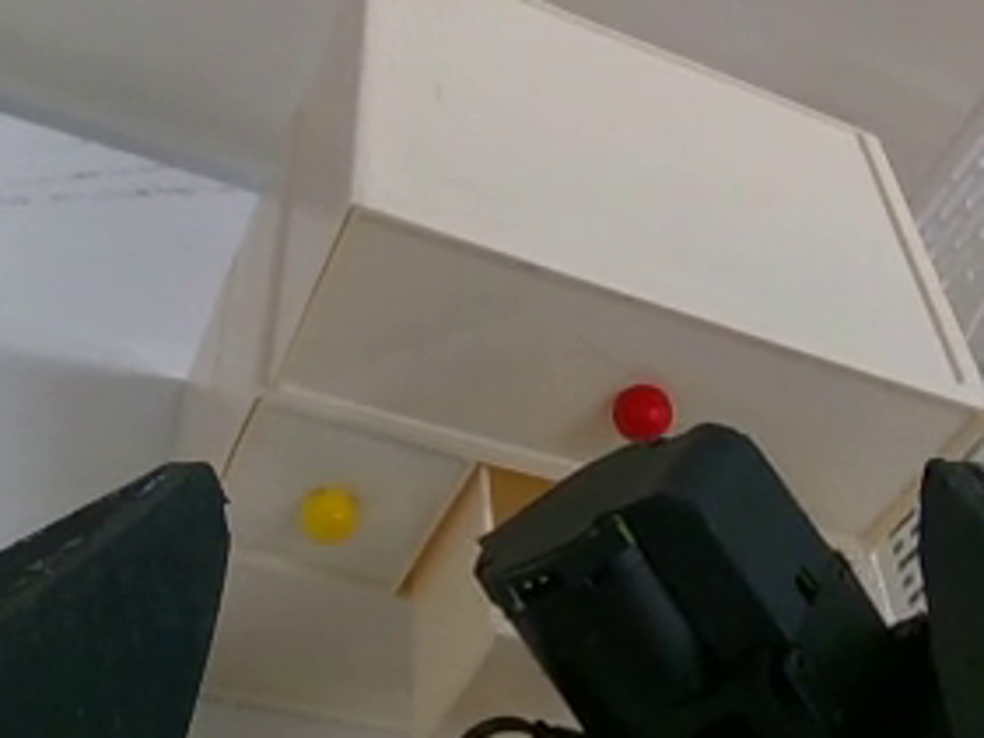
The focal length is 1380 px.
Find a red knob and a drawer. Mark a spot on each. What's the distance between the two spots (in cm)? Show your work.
Red knob: pixel (642, 407), depth ~ 43.6 cm
Drawer: pixel (337, 498), depth ~ 45.4 cm
Offset in the image plane ~ 10.5 cm
Depth offset = 45.4 - 43.6 = 1.8 cm
Distance = sqrt(offset in the image plane**2 + depth offset**2) = sqrt(10.5**2 + 1.8**2) = 10.7 cm
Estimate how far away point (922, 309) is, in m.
0.491
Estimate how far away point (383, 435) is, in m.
0.441
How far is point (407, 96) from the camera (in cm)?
43.7
